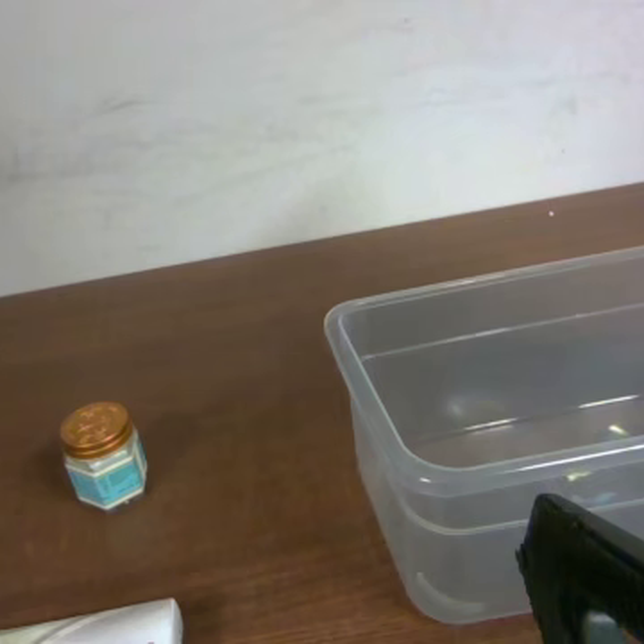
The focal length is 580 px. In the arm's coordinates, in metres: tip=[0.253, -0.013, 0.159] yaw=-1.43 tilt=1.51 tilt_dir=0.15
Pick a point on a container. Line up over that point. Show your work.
Container: at (598, 378)
Where the gripper would land: below the image
Gap right in the image ≈ 0.187 m
Gap up in the image ≈ 0.215 m
Image right, in the arm's axes = (cos(yaw), sin(yaw)) = (cos(-1.43), sin(-1.43)) = (0.140, -0.990)
Image up, in the arm's axes = (-sin(yaw), cos(yaw)) = (0.990, 0.140)
Move = gap right × image right + gap up × image up = 0.187 × (0.140, -0.990) + 0.215 × (0.990, 0.140) = (0.239, -0.155) m
Target = tip + move = (0.253, -0.013) + (0.239, -0.155) = (0.492, -0.168) m
Length of the move = √(0.239² + (-0.155)²) = 0.285 m
Lined up to begin with (within 0.02 m)? 0.285 ≥ 0.02, so no
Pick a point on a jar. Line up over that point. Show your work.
Jar: at (106, 464)
Where the gripper would land: below the image
Gap right in the image ≈ -0.096 m
Gap up in the image ≈ 0.170 m
Image right, in the arm's axes = (cos(yaw), sin(yaw)) = (cos(-1.43), sin(-1.43)) = (0.140, -0.990)
Image up, in the arm's axes = (-sin(yaw), cos(yaw)) = (0.990, 0.140)
Move = gap right × image right + gap up × image up = -0.096 × (0.140, -0.990) + 0.170 × (0.990, 0.140) = (0.155, 0.119) m
Target = tip + move = (0.253, -0.013) + (0.155, 0.119) = (0.408, 0.106) m
Length of the move = √(0.155² + 0.119²) = 0.195 m
Lined up to begin with (within 0.02 m)? 0.195 ≥ 0.02, so no
